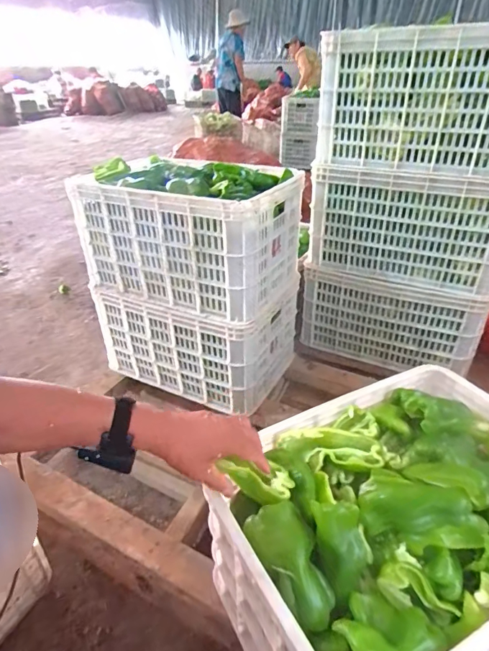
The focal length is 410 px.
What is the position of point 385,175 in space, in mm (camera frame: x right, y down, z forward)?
(344, -366, 1003)

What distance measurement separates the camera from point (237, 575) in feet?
1.903

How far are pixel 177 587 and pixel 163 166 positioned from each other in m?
0.983

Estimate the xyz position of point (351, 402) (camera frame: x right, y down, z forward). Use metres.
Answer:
(0.192, 0.138, 0.739)

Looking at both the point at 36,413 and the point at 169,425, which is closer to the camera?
the point at 36,413

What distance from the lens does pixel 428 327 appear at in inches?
44.70

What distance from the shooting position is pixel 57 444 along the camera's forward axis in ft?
1.526

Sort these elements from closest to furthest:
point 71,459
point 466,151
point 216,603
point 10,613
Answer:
point 216,603
point 10,613
point 466,151
point 71,459

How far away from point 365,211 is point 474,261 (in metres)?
0.291

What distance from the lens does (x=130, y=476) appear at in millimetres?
1099

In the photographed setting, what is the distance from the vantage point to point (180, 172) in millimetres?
1048

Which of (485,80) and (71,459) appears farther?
(71,459)

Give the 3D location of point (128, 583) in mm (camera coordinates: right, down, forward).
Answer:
(-250, 555, 886)

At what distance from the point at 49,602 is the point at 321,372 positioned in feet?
2.937

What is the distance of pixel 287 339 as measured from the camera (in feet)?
4.073

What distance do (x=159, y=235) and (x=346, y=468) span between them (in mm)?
642

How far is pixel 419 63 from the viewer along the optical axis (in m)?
0.856

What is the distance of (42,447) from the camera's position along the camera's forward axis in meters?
0.461

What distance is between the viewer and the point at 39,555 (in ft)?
2.752

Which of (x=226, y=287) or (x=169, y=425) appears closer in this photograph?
(x=169, y=425)

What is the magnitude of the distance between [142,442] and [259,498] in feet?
0.581

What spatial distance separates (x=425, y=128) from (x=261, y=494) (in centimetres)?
84.6

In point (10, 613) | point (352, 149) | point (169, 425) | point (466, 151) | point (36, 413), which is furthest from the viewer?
point (352, 149)
